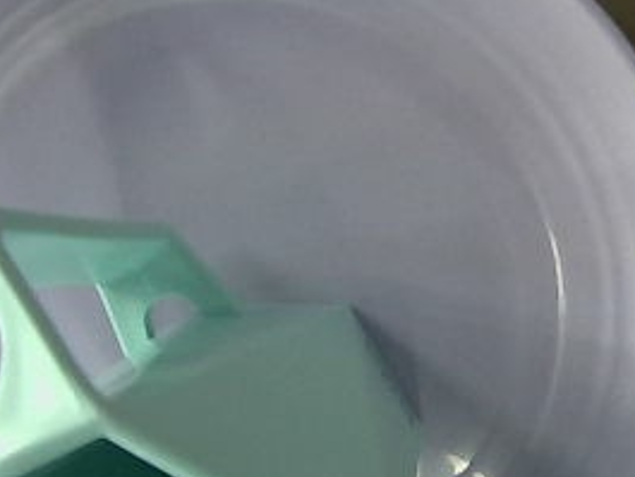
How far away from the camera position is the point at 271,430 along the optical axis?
0.166 meters

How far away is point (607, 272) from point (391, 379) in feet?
0.174

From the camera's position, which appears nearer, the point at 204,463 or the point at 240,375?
the point at 204,463

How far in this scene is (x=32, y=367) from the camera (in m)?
0.150

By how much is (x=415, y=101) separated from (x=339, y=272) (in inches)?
1.60

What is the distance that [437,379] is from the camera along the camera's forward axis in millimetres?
243

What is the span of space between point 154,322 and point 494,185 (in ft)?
0.267

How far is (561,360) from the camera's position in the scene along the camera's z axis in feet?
0.769

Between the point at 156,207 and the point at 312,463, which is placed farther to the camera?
the point at 156,207

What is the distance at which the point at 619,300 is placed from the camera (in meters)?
0.224

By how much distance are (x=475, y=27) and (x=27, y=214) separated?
0.332 feet

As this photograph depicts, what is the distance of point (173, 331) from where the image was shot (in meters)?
0.247

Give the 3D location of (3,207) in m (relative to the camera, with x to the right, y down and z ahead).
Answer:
(-0.068, -0.007, 0.250)

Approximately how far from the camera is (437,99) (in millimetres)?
228

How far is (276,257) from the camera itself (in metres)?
0.244

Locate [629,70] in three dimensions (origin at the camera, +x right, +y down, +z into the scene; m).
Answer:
(0.058, -0.031, 0.202)

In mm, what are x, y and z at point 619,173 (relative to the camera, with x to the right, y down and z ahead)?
(59, -13, 215)

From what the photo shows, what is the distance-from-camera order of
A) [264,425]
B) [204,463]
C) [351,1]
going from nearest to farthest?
1. [204,463]
2. [264,425]
3. [351,1]

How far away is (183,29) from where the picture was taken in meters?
0.235

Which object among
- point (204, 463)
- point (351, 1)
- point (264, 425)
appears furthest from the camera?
point (351, 1)

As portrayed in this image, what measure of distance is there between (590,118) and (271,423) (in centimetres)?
9.1

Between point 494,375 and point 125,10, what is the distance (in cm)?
11.0
